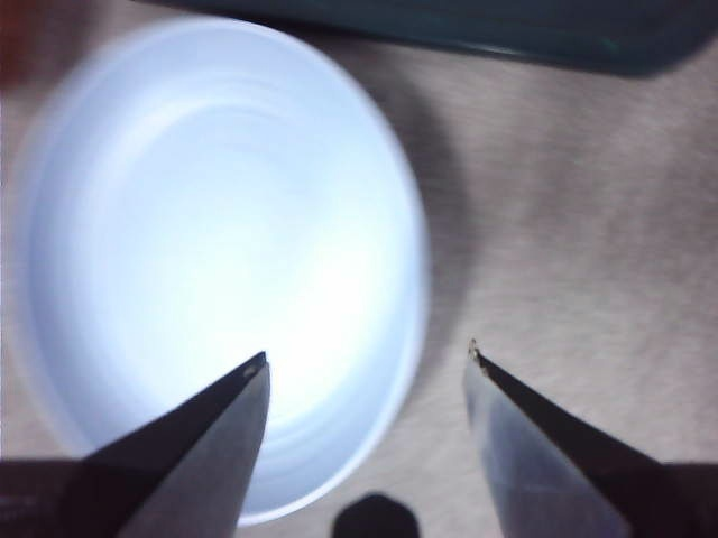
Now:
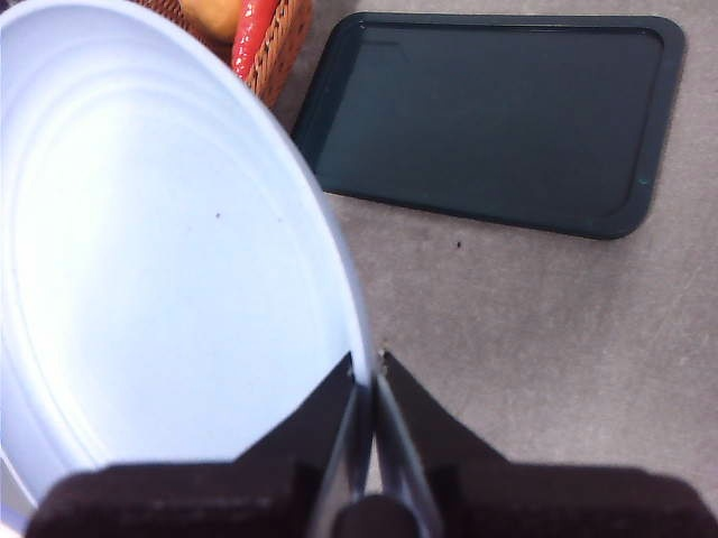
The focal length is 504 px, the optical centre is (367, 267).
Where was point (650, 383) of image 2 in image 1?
[686, 344]
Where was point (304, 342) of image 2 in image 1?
out of view
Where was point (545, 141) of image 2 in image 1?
out of view
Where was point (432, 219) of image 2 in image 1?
[330, 50]
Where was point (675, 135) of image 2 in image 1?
out of view
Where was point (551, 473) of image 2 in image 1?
on the gripper
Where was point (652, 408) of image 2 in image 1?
[684, 384]
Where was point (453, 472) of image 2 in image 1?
on the gripper
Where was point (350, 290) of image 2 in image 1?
moved
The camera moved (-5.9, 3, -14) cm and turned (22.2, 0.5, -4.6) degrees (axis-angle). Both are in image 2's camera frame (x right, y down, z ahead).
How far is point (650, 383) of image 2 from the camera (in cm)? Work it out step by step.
Same point in image 1: (686, 344)
Lens distortion: small
Without the rotation = (686, 344) rotated by (-22.2, -0.5, 4.6) degrees = (714, 599)
Parallax in y = 599 - 383 = 216 px
Pixels from centre = 599 - 267 = 332 px
Depth = (focal length * move down - pixels from centre * move ahead) / parallax = (504 * 3 - 332 * (-14)) / 216 = (1512 - (-4648)) / 216 = 6160 / 216 = 28.5 cm
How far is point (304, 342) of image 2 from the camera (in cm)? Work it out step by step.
Same point in image 1: out of view, so can't triangulate
Depth ~ 15.0 cm
